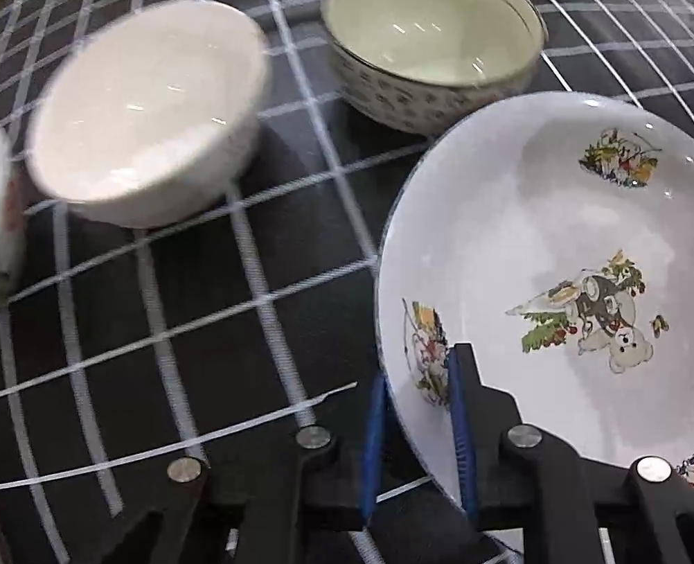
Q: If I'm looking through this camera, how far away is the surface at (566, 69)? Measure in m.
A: 0.211 metres.
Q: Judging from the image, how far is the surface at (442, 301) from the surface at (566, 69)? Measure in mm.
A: 190 millimetres.
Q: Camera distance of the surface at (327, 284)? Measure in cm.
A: 17.4 centimetres.
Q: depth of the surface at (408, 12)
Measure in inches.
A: 7.3 inches.
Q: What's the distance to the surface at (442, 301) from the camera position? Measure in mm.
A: 128 millimetres.
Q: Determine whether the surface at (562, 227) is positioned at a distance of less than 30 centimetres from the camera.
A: Yes.
